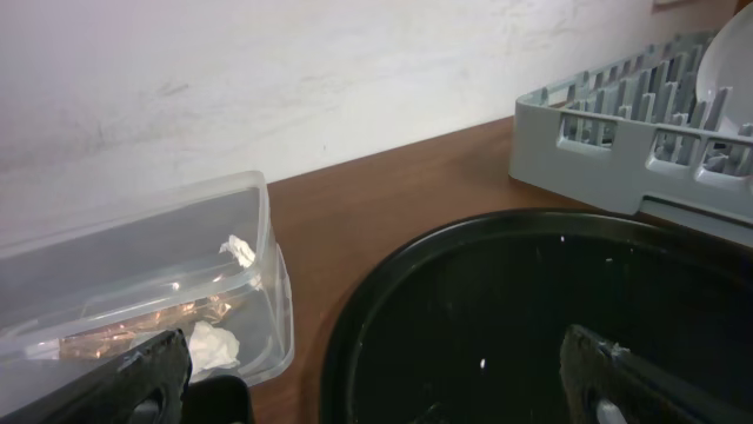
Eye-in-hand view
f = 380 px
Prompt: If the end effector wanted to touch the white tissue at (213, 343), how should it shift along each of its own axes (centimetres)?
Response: You'd move 12.4 cm to the left, 14.2 cm down and 14.4 cm forward.

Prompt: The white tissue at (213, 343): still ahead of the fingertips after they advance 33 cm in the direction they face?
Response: no

